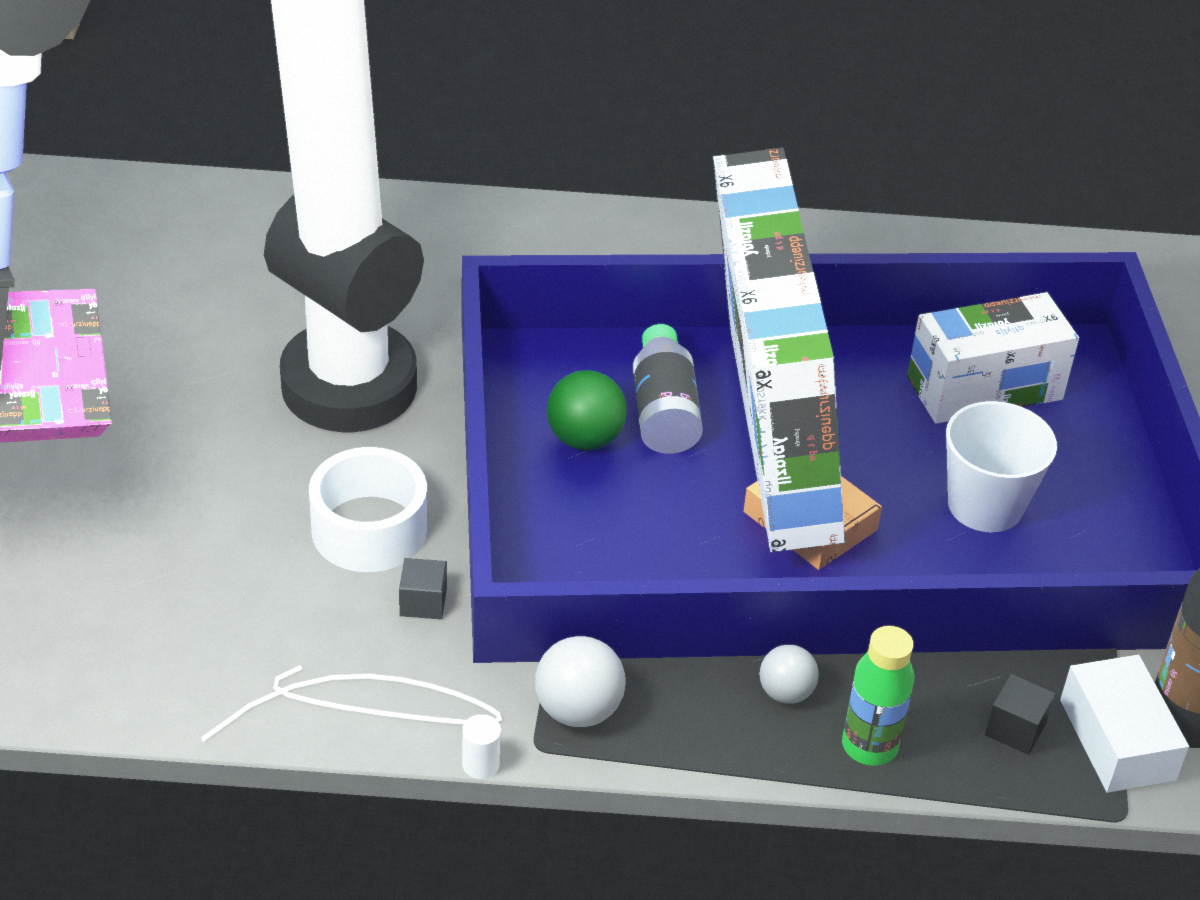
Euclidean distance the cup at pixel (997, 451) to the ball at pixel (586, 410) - 0.34m
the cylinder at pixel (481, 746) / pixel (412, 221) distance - 0.66m
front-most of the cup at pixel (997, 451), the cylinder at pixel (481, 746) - The cylinder
